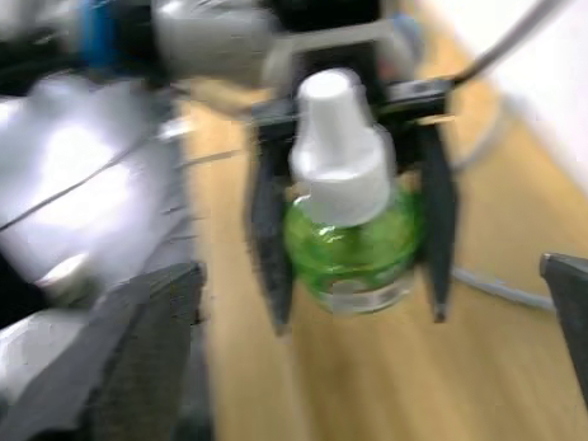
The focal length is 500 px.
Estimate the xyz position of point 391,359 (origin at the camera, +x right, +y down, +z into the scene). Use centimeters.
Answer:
(6.0, 8.6, 30.3)

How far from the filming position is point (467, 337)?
0.981 ft

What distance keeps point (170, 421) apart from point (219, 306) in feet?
0.928

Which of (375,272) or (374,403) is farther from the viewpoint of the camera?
(374,403)

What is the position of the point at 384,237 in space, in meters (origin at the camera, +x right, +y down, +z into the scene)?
(0.028, 0.005, 0.151)

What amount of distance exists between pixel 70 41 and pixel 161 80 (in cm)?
4.8

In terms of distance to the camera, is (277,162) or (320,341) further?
(320,341)

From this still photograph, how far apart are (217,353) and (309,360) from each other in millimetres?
64

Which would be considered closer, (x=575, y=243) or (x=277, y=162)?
(x=277, y=162)

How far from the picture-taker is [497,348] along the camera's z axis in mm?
290

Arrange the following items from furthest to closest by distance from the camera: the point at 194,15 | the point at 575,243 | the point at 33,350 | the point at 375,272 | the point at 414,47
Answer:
1. the point at 33,350
2. the point at 575,243
3. the point at 194,15
4. the point at 414,47
5. the point at 375,272

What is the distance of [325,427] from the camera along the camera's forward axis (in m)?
0.286

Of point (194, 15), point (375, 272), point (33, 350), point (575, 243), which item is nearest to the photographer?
point (375, 272)

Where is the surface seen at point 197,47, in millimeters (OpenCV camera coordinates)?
(-49, -88, 258)

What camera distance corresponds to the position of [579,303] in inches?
3.33

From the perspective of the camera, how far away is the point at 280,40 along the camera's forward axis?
0.617 feet

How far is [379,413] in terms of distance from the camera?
284 mm

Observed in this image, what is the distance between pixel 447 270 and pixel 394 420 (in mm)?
153

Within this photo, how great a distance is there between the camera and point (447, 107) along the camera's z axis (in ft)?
0.595

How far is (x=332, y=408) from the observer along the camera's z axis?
293 millimetres

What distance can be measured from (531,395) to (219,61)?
25.1cm

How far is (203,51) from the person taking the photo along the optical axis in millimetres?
259

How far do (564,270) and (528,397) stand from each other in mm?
215
